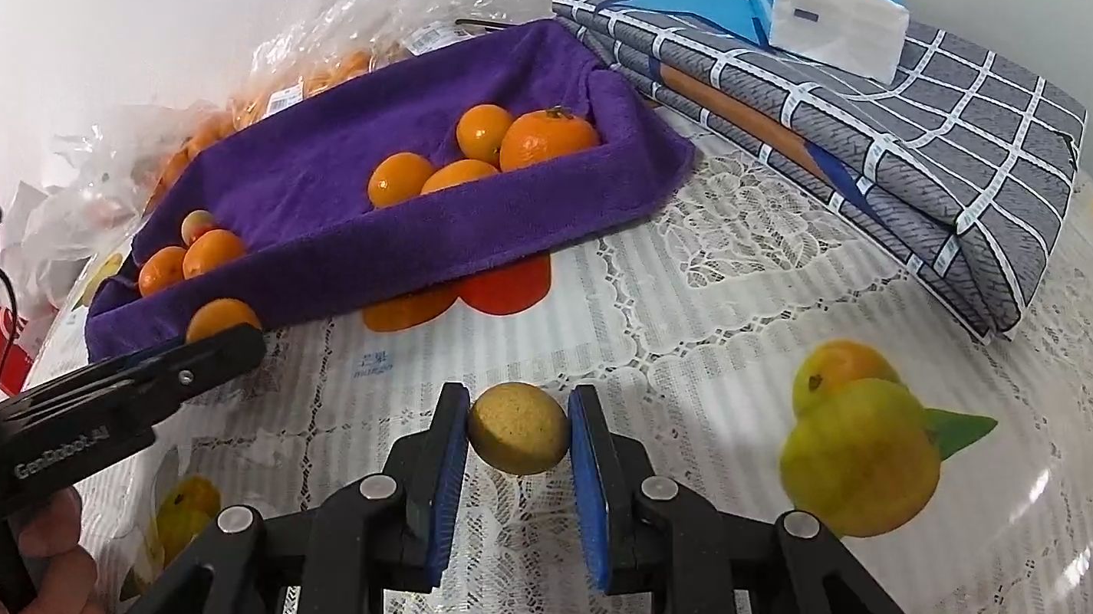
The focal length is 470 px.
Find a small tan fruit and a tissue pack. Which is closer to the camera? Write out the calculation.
Small tan fruit: at (519, 426), depth ~ 10.6 cm
Tissue pack: at (824, 2), depth ~ 18.6 cm
Compare the depths: 10.6 < 18.6
Closer: small tan fruit
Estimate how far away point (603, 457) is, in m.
0.09
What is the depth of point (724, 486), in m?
0.11
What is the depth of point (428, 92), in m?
0.33
